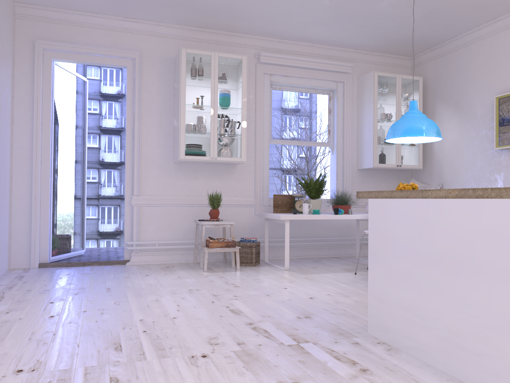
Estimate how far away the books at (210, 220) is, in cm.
516.0
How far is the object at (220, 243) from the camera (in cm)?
495.3
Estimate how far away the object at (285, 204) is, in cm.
562.9
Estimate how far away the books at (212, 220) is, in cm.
516.0
